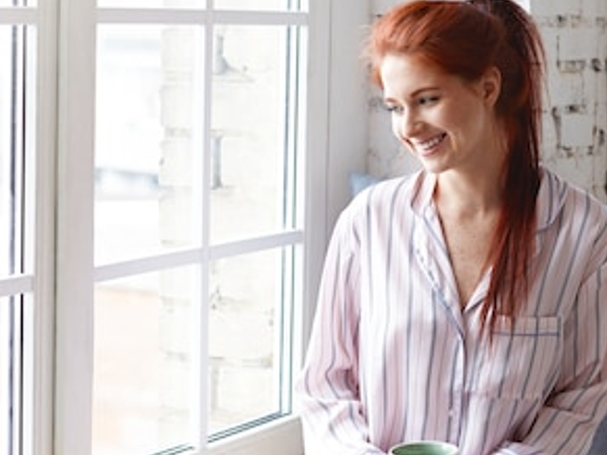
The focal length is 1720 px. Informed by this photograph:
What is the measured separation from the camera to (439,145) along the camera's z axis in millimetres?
2436

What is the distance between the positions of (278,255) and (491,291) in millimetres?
697

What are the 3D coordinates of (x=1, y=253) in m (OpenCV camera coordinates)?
(-0.43, 0.04, 2.50)

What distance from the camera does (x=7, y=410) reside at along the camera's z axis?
8.35 ft

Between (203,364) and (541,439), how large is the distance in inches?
25.9

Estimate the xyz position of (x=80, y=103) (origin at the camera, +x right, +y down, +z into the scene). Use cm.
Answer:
(-33, -18, 258)

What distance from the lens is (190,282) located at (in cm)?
286

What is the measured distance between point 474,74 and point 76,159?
606 millimetres

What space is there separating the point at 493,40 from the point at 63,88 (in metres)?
0.63

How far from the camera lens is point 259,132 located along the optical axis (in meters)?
3.03

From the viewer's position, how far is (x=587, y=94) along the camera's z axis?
3.30 meters

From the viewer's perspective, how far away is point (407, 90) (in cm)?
242

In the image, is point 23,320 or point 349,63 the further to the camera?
point 349,63

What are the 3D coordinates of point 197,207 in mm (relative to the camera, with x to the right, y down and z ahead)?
(-175, -33, 2856)

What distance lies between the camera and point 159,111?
9.09ft

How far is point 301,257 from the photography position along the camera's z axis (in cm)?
315

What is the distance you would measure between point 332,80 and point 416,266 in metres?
0.74

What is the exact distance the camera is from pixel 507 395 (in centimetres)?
248

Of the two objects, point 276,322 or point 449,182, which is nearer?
point 449,182

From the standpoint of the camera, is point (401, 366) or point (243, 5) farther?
point (243, 5)

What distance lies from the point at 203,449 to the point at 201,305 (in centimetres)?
25
